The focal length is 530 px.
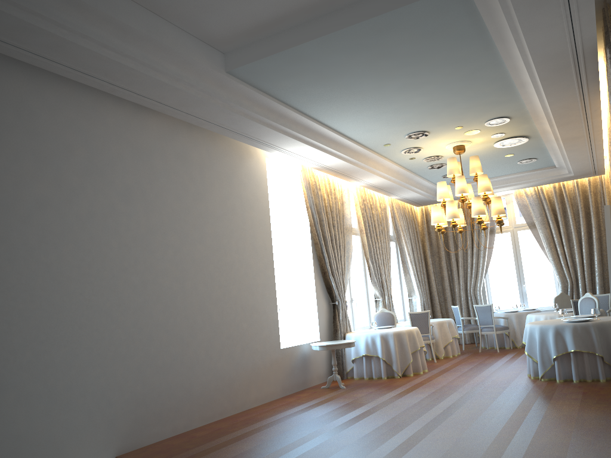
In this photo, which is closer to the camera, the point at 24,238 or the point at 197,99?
the point at 24,238

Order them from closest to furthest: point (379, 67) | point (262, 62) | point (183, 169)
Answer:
point (262, 62)
point (379, 67)
point (183, 169)

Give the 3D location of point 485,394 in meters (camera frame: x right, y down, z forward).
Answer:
(2.50, 2.30, 7.34)

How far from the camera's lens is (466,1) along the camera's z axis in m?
5.35

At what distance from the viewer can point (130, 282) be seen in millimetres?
6253

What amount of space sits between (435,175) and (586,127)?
4.19 m

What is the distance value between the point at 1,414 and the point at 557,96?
7.77m

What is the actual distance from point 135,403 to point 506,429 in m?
4.06

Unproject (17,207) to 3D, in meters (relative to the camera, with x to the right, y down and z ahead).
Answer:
(-2.82, -0.21, 5.18)

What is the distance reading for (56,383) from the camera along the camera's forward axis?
5.27 meters

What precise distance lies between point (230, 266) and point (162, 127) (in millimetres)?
2242

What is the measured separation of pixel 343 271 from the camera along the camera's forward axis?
10.8 m

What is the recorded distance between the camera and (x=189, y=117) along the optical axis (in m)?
7.06

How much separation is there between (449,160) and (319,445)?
21.3 feet

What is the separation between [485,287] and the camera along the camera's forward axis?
48.9ft

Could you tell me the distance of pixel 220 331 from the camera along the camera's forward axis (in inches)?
296

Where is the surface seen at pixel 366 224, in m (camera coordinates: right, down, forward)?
(1.42, -0.10, 12.39)

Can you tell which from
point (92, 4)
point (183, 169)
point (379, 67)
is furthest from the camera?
point (183, 169)

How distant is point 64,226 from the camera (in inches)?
220

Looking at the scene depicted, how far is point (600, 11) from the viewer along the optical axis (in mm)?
6250

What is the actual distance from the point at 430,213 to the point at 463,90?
27.6 ft

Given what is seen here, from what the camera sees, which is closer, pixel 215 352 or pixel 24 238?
pixel 24 238
